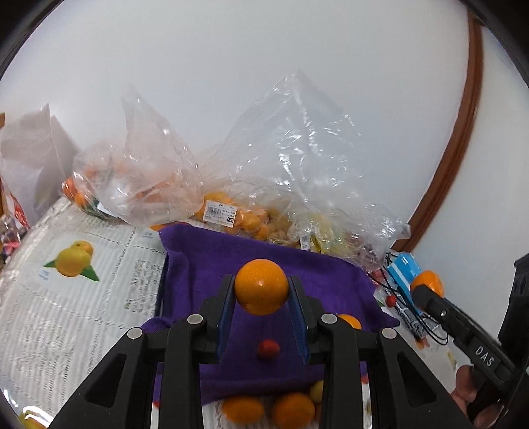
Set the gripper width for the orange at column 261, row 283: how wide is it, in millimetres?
29 millimetres.
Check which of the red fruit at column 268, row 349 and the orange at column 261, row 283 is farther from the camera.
The red fruit.
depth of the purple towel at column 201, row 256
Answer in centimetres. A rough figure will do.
27 centimetres.
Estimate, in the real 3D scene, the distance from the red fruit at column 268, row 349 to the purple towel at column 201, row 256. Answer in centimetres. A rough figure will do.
15 centimetres.
